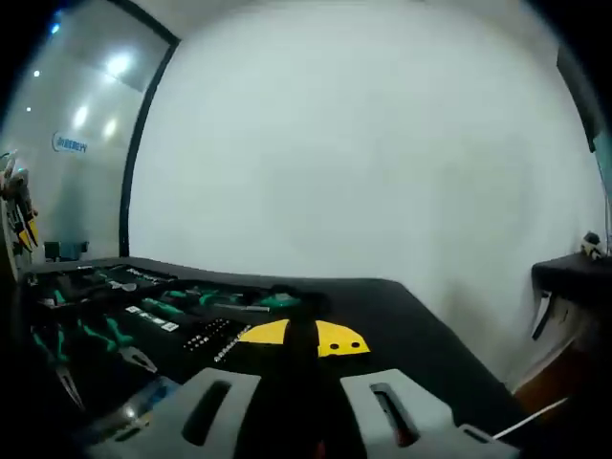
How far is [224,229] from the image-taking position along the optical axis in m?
0.644

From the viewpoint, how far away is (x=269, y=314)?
240mm

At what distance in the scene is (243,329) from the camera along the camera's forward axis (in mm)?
194

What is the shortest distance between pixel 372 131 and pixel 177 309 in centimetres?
64.4

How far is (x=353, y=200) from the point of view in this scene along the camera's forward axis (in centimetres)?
56.1

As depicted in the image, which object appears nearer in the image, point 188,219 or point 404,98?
point 404,98

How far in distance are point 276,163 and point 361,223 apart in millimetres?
315

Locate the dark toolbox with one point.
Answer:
[105, 289]

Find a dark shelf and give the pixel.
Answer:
[574,273]

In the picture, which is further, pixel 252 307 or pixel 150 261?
pixel 150 261

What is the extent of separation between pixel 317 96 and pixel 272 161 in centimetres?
27.7

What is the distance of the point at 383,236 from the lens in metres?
0.546

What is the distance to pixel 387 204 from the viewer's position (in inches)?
21.34

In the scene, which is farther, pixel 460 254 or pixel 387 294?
pixel 460 254

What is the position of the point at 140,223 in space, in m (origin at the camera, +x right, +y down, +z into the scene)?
(-0.814, -0.028, 0.751)

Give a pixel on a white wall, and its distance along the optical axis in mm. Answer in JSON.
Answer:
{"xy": [363, 143], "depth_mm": 549}

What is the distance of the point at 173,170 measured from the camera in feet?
2.288

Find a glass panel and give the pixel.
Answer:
(67,143)

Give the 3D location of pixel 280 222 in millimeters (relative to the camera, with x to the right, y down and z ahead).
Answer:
(-73, -20, 604)

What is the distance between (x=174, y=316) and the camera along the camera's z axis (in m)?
0.198

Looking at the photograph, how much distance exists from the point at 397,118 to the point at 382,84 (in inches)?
5.72
